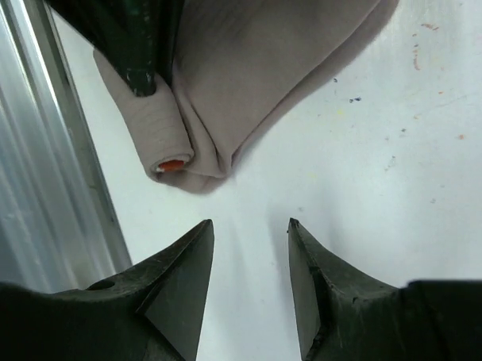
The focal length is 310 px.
On the horizontal axis of the image, the roll @ [155, 125] is positioned relative to the gripper on the left.
The correct sideways move for the gripper to avoid the tight tube @ [165, 141] is to the right.
